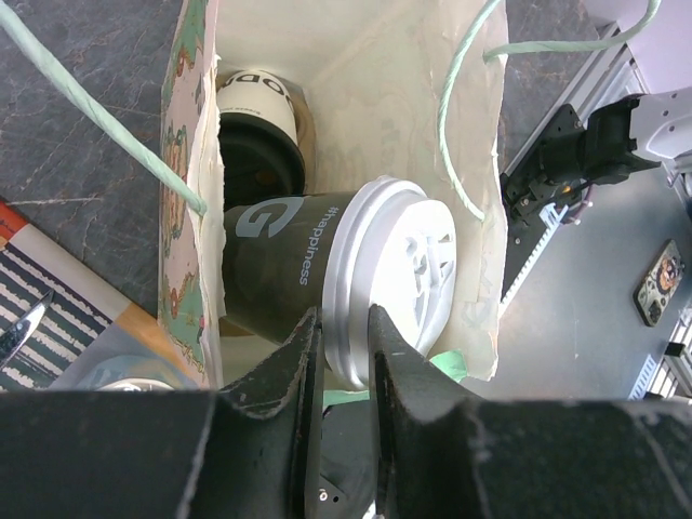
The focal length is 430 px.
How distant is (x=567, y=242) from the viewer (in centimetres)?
63.8

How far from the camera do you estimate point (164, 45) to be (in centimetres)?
36.6

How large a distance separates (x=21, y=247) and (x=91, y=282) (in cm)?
5.2

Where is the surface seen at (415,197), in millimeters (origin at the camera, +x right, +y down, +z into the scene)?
(25, -25, 165)

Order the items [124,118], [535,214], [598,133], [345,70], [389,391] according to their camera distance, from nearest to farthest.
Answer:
[389,391] < [345,70] < [124,118] < [598,133] < [535,214]

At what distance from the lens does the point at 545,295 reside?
61.3 cm

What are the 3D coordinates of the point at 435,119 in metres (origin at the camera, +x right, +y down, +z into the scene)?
(0.044, -0.075, 0.224)

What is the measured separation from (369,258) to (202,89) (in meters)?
0.08

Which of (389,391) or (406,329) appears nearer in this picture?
(389,391)

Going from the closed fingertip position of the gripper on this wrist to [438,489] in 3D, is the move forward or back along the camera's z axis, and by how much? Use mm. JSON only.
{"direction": "back", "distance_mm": 107}

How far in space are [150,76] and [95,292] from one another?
7.42 inches

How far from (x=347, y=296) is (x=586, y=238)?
639 mm

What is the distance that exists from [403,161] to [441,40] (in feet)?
0.22

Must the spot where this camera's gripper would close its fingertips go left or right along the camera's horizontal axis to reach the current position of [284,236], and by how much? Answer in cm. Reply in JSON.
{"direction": "left", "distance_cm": 2.5}

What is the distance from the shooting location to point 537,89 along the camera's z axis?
60.7cm

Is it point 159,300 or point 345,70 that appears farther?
point 159,300

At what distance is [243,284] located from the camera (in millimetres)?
176

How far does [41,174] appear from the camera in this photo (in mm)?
325

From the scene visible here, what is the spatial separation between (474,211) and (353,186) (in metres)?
0.12

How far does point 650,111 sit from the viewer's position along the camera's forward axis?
0.44 m

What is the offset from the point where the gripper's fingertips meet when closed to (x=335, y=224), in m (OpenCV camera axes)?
(-0.004, -0.032, 0.005)

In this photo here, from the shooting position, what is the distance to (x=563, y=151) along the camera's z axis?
54.8 cm

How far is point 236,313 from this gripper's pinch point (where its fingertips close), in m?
0.06

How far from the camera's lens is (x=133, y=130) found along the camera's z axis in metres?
0.36

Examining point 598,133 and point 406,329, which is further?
point 598,133

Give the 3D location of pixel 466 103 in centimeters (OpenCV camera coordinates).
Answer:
(5.5, -7.6, 20.4)

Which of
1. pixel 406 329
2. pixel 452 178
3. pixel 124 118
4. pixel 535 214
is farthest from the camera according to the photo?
pixel 535 214
